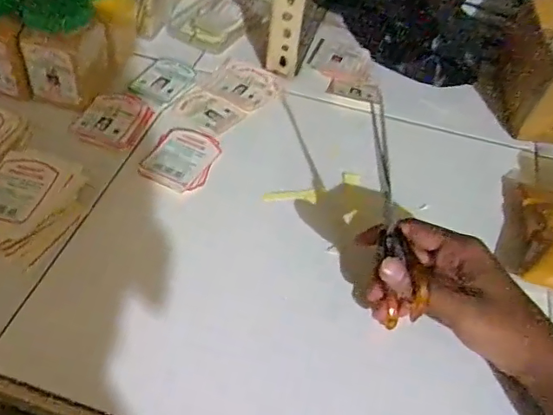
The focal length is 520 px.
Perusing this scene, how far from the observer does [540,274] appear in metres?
0.430

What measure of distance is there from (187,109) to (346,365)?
310 mm

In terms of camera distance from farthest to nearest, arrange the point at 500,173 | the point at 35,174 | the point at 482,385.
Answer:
the point at 500,173
the point at 35,174
the point at 482,385

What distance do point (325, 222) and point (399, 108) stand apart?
0.640 feet

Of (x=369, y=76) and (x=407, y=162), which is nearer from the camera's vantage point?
(x=407, y=162)

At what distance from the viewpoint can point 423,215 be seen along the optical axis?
0.492 m

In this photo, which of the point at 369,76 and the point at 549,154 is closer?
the point at 549,154

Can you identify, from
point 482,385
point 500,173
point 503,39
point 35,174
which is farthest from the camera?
point 503,39

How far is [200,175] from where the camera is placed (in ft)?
1.636

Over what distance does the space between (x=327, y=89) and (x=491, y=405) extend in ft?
1.227

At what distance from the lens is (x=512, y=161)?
0.561 meters

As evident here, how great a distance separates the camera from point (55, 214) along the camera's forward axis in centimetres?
43.8

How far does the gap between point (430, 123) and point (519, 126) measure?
9.3 cm

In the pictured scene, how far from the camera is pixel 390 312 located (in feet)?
1.319

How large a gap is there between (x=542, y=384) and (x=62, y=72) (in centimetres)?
50.1

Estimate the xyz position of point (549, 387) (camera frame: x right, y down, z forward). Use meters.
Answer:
(0.185, 0.122, 0.361)

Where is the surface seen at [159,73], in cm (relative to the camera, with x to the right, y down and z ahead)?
(-13.5, -15.4, 59.0)

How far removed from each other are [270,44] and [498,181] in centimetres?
28.7

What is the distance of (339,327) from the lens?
1.521 ft

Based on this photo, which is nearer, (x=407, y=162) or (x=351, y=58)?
(x=407, y=162)

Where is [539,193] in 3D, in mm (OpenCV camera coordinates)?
(249, -14, 504)

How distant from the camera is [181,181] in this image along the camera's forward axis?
48.6cm

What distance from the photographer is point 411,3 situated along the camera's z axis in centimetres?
66.8
